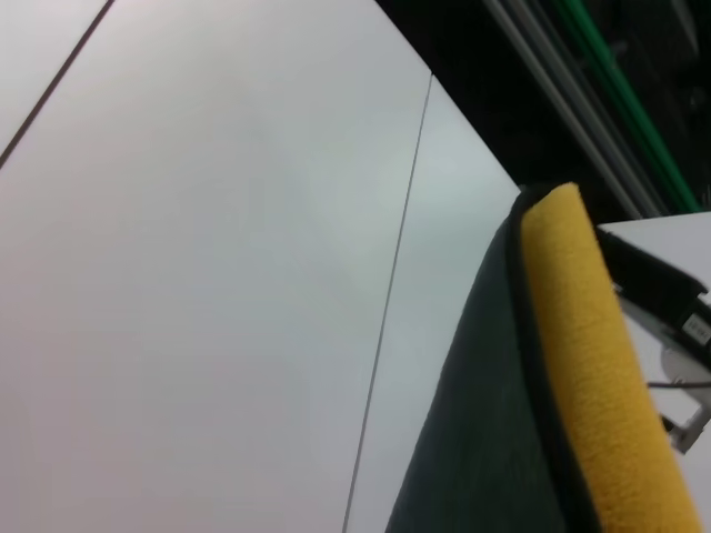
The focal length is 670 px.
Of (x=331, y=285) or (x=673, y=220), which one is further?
(x=673, y=220)

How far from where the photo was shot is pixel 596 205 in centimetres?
260.1

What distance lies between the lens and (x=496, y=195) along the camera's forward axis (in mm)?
1008

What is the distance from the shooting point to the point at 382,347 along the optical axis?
0.701 meters

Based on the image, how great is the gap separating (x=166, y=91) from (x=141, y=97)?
0.026m

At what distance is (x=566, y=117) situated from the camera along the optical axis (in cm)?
218.6

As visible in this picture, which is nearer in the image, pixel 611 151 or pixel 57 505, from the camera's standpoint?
pixel 57 505

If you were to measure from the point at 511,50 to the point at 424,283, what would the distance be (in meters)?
1.550

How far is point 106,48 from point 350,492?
42.7cm

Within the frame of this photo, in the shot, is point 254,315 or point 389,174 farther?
point 389,174

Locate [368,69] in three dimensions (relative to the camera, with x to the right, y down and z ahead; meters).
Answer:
(0.023, -0.240, 0.807)

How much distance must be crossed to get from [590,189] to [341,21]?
1.960 meters

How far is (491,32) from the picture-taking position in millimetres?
2088

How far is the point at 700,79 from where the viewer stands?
242.8 cm

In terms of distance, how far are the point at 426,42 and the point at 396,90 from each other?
1.458 m

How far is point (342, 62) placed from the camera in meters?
0.768

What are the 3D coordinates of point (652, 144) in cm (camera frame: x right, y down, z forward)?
(102.4, -42.5, 230.4)

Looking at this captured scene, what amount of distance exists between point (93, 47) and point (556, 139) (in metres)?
2.084

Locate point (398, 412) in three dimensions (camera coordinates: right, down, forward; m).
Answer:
(0.050, 0.147, 0.696)

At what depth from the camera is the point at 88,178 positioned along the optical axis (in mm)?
485

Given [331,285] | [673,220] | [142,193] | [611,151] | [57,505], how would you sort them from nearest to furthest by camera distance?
1. [57,505]
2. [142,193]
3. [331,285]
4. [673,220]
5. [611,151]

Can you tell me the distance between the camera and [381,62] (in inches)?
33.01

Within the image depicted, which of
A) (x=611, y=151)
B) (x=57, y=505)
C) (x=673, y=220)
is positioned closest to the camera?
(x=57, y=505)
